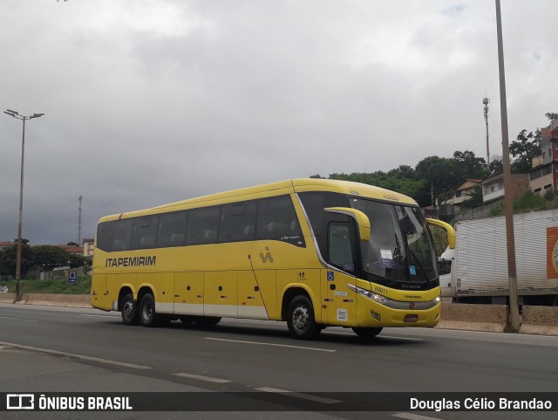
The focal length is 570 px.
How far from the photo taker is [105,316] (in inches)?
917

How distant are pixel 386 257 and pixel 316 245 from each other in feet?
5.14

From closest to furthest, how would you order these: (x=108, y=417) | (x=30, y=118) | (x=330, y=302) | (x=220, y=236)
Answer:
(x=108, y=417)
(x=330, y=302)
(x=220, y=236)
(x=30, y=118)

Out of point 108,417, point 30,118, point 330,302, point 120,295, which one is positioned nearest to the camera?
point 108,417

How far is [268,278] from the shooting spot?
1345 centimetres

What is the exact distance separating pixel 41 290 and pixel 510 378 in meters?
61.3

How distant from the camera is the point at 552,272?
21.6 metres

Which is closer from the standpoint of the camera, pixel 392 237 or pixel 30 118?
pixel 392 237

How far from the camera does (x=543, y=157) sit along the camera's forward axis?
69.1m

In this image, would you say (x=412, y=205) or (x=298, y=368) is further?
(x=412, y=205)

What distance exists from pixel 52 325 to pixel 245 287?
7.51 metres

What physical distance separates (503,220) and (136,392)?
65.1ft

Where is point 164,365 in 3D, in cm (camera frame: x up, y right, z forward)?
(-253, -187, 926)

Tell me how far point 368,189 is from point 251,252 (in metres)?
3.36

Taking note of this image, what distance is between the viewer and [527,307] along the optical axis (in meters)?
16.3

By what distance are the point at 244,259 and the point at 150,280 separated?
4642 millimetres

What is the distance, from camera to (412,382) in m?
7.48

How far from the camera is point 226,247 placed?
1486 centimetres

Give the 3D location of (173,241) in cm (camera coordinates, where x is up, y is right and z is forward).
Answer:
(-93, -312, 1684)

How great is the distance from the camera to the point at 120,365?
9.25m

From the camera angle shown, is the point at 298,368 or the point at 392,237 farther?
the point at 392,237

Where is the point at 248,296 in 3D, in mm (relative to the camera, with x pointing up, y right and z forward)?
(-2137, -745, 14047)

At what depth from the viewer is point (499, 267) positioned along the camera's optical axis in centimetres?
2327
